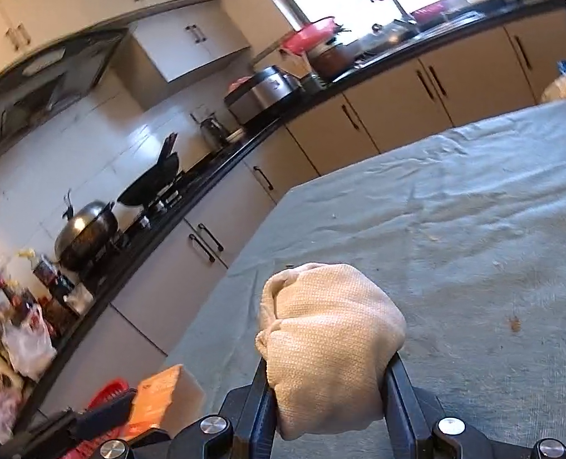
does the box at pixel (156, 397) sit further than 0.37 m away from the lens No.
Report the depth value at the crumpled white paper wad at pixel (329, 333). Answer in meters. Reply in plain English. That's 0.098 m.
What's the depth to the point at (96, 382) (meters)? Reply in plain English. I'd estimate 0.785 m.
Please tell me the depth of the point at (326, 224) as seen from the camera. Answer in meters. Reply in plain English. The camera is 0.426 m from the point at (326, 224).
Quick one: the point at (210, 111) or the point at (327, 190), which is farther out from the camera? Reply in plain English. The point at (210, 111).
